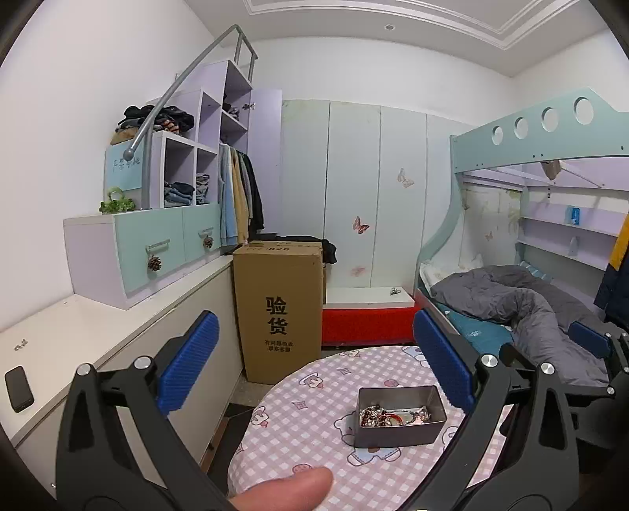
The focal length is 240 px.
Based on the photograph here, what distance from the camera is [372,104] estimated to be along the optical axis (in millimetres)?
1649

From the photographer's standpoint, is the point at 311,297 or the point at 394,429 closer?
the point at 394,429

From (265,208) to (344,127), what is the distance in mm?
850

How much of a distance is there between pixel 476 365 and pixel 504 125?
1.545m

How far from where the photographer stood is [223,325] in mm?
1054

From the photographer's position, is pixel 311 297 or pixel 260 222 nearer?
pixel 311 297

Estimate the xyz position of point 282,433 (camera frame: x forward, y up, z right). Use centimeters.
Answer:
(31.6, -32.5, -5.7)

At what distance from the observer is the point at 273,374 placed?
1260 mm

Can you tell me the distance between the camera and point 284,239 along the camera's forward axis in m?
1.676

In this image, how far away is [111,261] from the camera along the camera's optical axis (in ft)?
1.760

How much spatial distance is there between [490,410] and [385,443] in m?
0.368

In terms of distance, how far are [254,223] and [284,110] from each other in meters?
0.911

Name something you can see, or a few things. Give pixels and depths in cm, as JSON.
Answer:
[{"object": "tin", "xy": [399, 417], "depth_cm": 34.0}]

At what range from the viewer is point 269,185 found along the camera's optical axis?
169.0 cm

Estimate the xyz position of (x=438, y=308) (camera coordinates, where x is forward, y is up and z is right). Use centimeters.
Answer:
(143.0, -43.8, 80.8)

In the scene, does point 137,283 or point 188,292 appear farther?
point 188,292

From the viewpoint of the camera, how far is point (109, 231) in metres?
0.519

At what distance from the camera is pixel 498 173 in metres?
1.640
